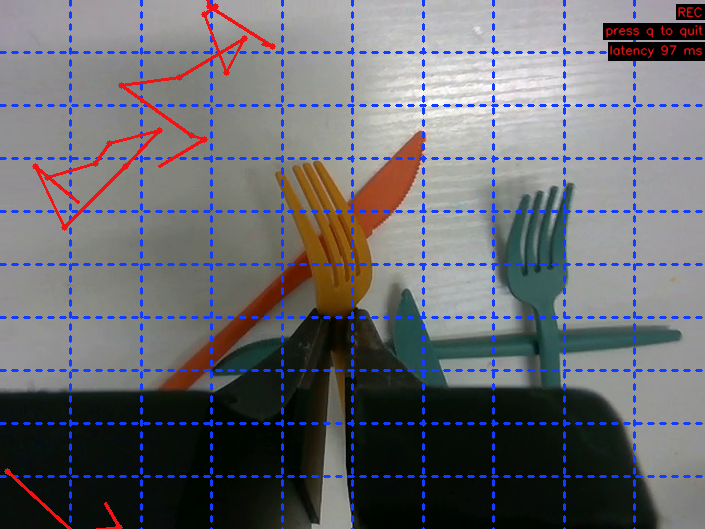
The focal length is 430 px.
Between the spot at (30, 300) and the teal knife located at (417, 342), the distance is six inches.
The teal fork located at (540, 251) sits six inches from the camera.
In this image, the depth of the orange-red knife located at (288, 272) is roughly six inches.
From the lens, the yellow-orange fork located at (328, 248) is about six inches away.
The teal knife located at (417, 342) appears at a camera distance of six inches.
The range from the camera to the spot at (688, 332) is seven inches.
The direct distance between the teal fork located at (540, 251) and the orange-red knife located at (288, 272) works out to four inches.
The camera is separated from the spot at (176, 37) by five inches.
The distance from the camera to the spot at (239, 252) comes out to six inches.
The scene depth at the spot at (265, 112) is five inches.
